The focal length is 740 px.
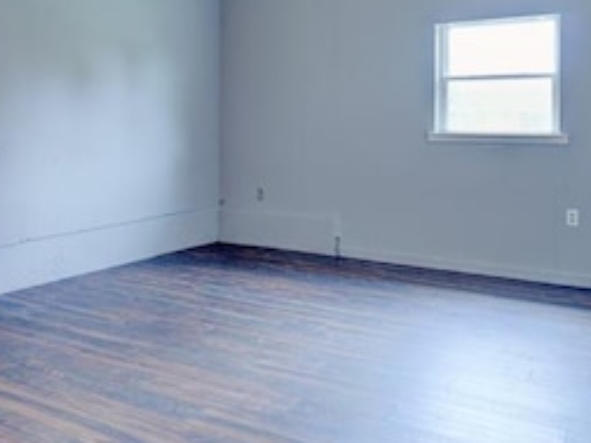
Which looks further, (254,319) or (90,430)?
(254,319)

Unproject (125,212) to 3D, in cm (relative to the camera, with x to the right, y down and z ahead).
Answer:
(-137, -8, 584)

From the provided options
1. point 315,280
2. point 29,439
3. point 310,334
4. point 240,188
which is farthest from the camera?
point 240,188

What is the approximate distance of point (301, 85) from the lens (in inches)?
254

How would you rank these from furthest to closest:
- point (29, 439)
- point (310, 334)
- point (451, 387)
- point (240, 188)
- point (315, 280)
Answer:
point (240, 188), point (315, 280), point (310, 334), point (451, 387), point (29, 439)

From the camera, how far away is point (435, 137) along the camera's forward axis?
19.4 ft

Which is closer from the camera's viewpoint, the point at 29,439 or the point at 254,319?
the point at 29,439

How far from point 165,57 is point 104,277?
1.99 meters

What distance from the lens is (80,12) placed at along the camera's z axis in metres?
5.15

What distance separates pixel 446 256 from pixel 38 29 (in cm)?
353

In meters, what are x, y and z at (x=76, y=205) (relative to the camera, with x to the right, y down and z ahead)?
(-1.62, -0.12, 5.32)

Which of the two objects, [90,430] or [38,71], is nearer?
[90,430]

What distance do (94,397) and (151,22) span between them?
3635 millimetres

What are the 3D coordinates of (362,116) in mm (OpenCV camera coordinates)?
(541, -893, 6206)

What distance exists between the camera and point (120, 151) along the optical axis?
18.8 feet

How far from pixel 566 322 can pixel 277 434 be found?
2.37 meters

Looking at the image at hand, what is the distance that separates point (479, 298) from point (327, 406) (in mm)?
2219

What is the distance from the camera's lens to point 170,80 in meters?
6.22

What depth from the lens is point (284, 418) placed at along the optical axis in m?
3.09

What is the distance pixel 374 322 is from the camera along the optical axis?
4496 millimetres

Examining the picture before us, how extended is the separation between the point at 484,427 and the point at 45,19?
12.2 ft

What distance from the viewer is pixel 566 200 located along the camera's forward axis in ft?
18.3

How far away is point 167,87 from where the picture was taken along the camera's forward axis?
619 cm
